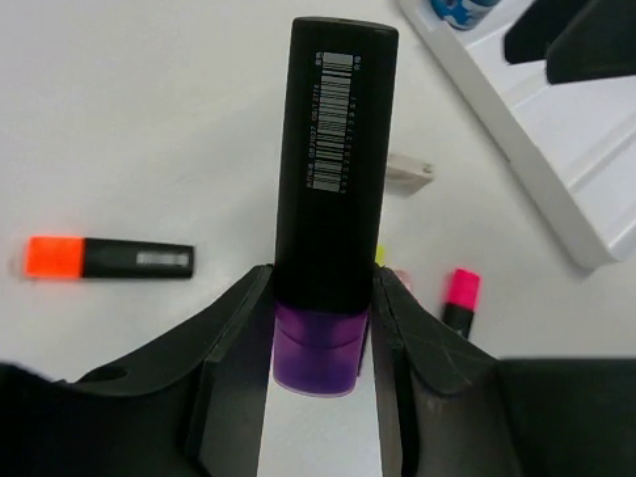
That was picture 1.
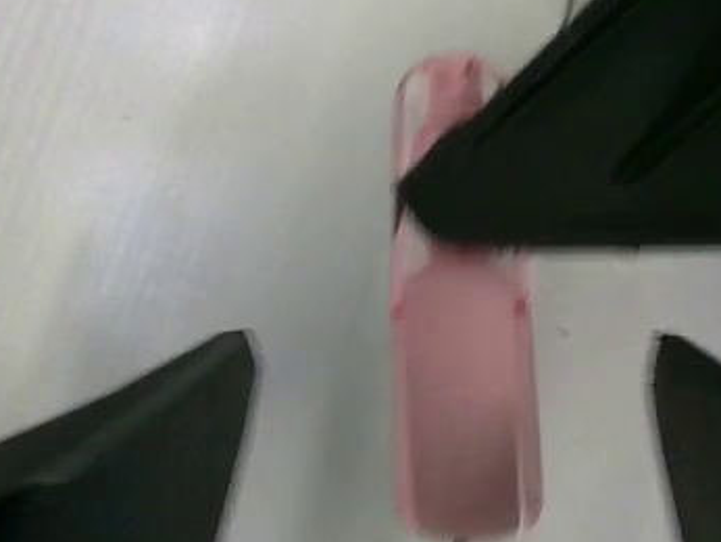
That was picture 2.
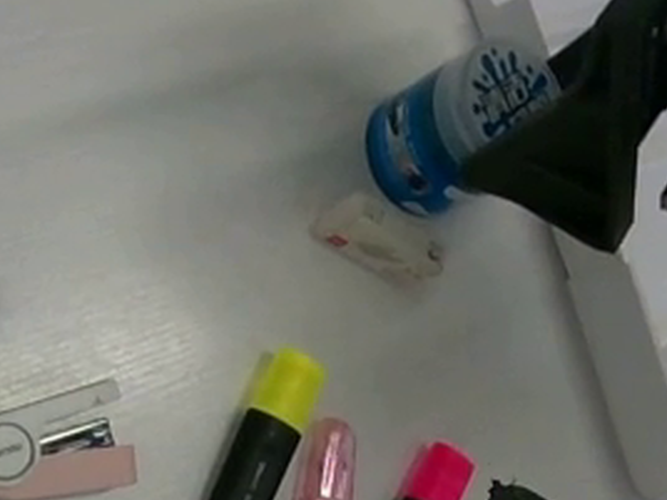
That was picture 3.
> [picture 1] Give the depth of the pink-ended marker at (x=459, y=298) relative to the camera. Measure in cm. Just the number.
42.5
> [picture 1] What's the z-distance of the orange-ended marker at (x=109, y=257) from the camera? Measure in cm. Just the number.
34.7
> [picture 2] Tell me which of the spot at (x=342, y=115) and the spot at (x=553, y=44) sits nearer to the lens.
spot at (x=553, y=44)
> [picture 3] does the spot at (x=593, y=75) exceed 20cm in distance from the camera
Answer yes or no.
Yes
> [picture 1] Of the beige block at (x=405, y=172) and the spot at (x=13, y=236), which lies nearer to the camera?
spot at (x=13, y=236)
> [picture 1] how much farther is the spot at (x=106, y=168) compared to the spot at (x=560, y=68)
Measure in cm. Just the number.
21.6
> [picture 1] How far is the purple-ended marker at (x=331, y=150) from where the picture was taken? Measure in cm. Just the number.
11.8
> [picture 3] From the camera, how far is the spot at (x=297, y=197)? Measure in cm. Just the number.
46.0
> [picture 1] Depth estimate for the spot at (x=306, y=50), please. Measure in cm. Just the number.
11.1
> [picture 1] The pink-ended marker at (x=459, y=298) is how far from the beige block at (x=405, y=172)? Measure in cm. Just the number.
11.4
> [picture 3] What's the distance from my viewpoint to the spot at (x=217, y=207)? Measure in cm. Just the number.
43.4
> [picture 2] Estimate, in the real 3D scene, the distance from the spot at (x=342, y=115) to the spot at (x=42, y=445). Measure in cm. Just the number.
24.9
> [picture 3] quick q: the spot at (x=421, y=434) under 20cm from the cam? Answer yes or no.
No
